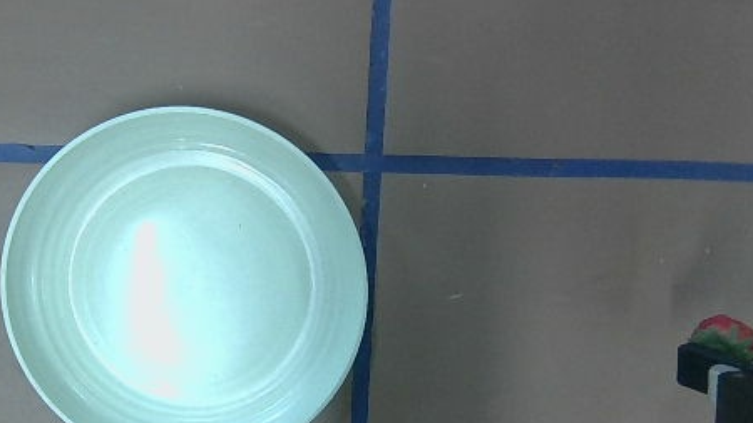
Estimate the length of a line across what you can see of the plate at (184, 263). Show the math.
Real size ≈ 19.5 cm
Edge pixels: (0, 287), (365, 287)
Size in the image = 365 - 0 = 365 px
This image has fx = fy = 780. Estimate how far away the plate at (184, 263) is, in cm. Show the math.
Distance = focal length * real size / size in the image = 780 * 19.5 / 365 = 41.7 cm
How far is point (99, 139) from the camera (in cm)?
40.5
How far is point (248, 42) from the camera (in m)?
0.415
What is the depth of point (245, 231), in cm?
43.0
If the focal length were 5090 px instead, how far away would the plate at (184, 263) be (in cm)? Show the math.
Distance = focal length * real size / size in the image = 5090 * 19.5 / 365 = 271.9 cm
